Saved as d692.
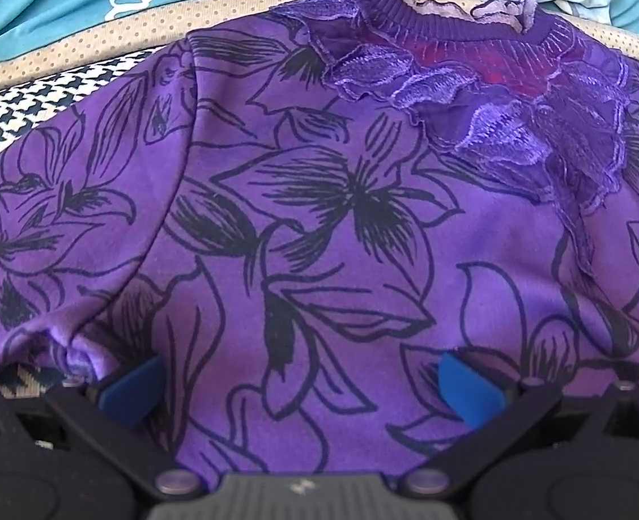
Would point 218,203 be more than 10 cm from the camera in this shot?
yes
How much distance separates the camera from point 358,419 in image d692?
13.3 cm
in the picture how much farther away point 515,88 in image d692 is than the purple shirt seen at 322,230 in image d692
4.6 cm
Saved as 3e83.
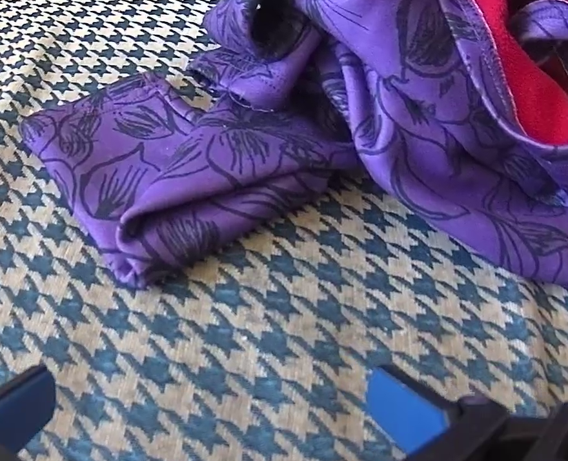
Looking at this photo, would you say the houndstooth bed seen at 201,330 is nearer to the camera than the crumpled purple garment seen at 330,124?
yes
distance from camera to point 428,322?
22.7 cm
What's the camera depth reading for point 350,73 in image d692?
22.4 cm
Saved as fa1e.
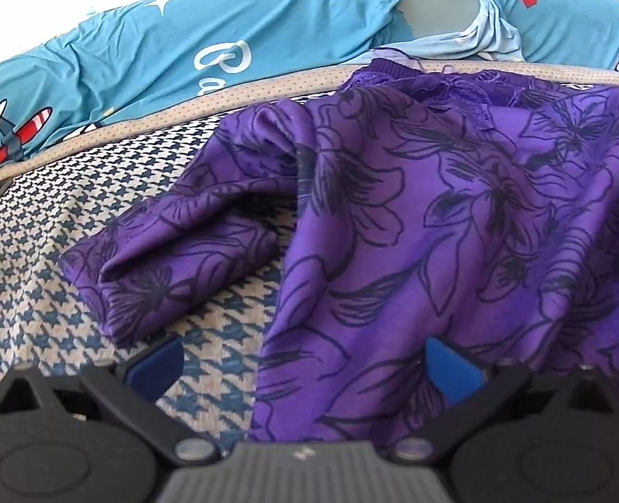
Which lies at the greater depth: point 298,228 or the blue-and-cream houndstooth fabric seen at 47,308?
the blue-and-cream houndstooth fabric seen at 47,308
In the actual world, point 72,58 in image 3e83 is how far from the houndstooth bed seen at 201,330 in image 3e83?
26.5 cm
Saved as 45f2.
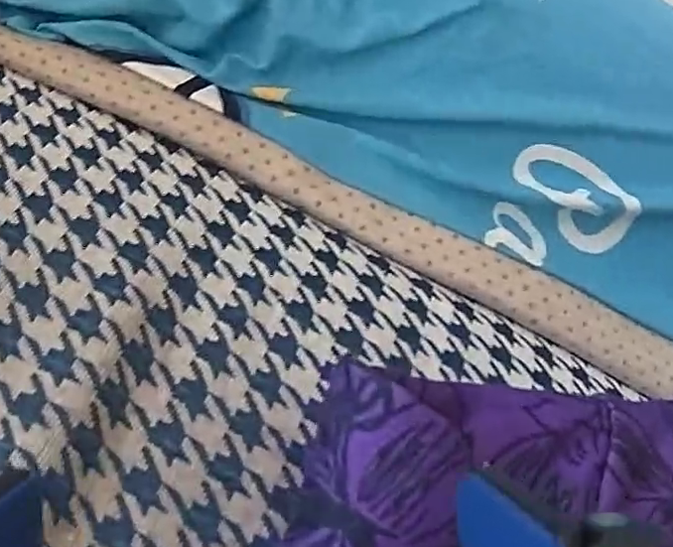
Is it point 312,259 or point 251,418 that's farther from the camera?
point 312,259
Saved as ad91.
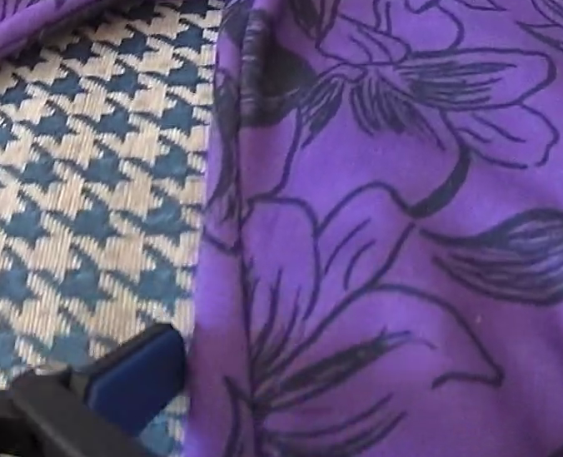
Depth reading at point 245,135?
19.3 cm
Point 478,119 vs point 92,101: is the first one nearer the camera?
yes
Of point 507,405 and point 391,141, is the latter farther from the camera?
yes
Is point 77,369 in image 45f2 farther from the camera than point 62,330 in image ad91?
yes
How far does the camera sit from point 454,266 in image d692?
16.3 cm
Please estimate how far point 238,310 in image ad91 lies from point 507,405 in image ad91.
6.8 cm
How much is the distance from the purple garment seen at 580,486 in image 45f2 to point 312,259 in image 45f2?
16.3 cm
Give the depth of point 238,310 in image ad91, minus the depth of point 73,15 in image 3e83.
-23.4 cm
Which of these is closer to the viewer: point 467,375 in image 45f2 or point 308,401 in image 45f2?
point 308,401 in image 45f2
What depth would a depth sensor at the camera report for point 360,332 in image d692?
14.9 cm
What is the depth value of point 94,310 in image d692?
13.5 cm
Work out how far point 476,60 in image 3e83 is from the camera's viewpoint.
21.3 cm
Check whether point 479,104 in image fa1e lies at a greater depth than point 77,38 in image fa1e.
no
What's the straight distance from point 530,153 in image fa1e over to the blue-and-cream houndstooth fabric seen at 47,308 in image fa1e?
39.5 cm
